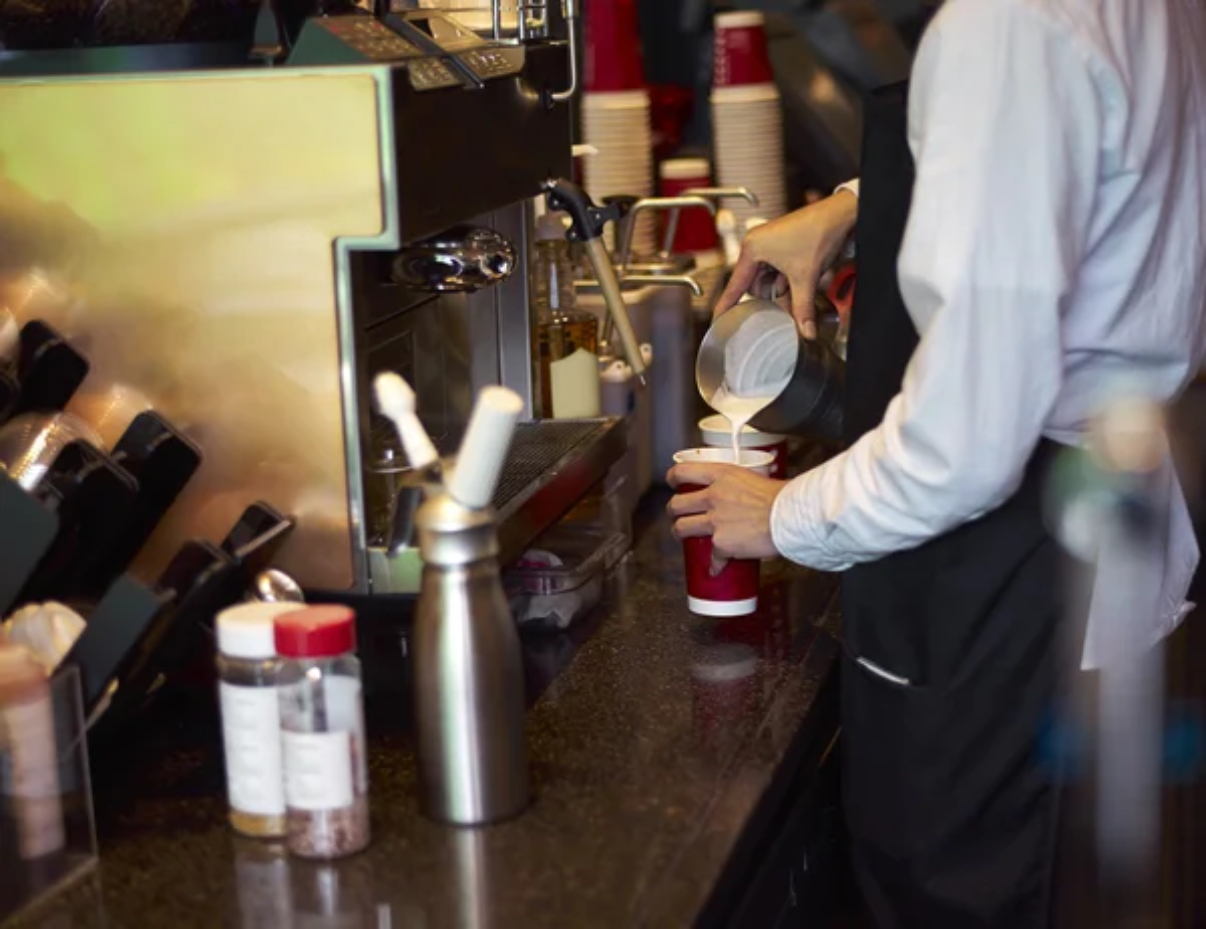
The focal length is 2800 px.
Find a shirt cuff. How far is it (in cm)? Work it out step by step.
Pixel: (805, 523)
Endpoints: (798, 477), (815, 570)
Apparent size = √((815 - 798)² + (570 - 477)²) = 95 px
Real size ≈ 6.6 cm
Distance from the camera = focal length × real size / apparent size = 2800 × 6.6 / 95 = 194.5 cm
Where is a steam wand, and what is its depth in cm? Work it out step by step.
Pixel: (599, 256)
Endpoints: (569, 181), (644, 385)
Apparent size = √((644 - 569)² + (385 - 181)²) = 217 px
Real size ≈ 17.1 cm
Distance from the camera = focal length × real size / apparent size = 2800 × 17.1 / 217 = 220.6 cm
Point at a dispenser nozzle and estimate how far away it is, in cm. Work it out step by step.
Pixel: (485, 447)
Endpoints: (465, 505), (505, 389)
Apparent size = √((505 - 465)² + (505 - 389)²) = 123 px
Real size ≈ 7.9 cm
Distance from the camera = focal length × real size / apparent size = 2800 × 7.9 / 123 = 179.8 cm
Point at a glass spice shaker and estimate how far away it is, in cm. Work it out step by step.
Pixel: (322, 732)
Endpoints: (316, 608), (330, 857)
Apparent size = √((330 - 316)² + (857 - 608)²) = 249 px
Real size ≈ 16.0 cm
Distance from the camera = focal length × real size / apparent size = 2800 × 16.0 / 249 = 179.9 cm
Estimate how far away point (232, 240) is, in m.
1.978
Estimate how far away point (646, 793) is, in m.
1.899
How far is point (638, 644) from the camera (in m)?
2.191
